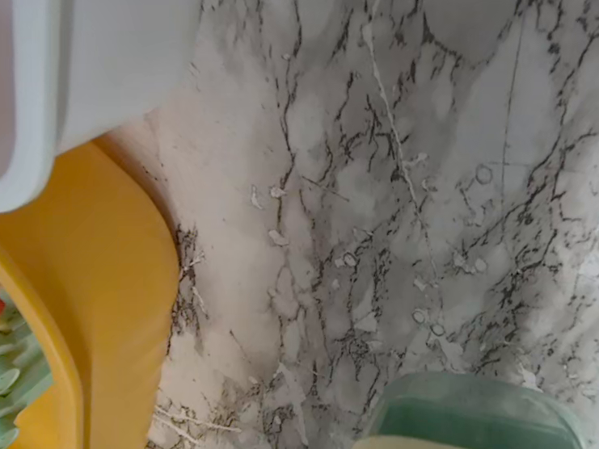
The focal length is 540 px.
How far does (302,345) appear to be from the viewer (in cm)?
24.4

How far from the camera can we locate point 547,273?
0.157m

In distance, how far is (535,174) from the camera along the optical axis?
148 mm

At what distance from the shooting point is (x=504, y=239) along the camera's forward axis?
0.162 meters

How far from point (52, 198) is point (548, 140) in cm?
16.9

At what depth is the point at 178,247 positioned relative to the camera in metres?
0.269

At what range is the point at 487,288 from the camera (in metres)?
0.173

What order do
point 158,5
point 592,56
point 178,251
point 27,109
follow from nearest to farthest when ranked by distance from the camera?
1. point 592,56
2. point 27,109
3. point 158,5
4. point 178,251

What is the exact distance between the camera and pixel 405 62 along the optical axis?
16.3 centimetres

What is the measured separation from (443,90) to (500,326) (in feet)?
0.248

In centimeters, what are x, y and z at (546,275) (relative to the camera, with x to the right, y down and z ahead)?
(7.7, 1.4, 15.7)

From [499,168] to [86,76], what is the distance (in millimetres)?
109

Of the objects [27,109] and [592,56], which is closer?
[592,56]

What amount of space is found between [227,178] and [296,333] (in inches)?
2.65

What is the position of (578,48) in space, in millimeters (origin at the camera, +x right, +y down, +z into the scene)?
(70, -42, 130)

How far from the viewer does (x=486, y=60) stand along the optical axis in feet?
0.481

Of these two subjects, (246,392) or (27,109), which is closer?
(27,109)

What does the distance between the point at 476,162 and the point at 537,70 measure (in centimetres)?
3.1

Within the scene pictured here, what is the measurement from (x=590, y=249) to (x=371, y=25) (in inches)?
3.49

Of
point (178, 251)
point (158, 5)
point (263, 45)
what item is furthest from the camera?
point (178, 251)

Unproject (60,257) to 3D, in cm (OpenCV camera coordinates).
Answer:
(-7.7, 1.2, 21.0)

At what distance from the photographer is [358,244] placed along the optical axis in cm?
20.1

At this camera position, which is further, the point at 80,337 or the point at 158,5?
the point at 80,337
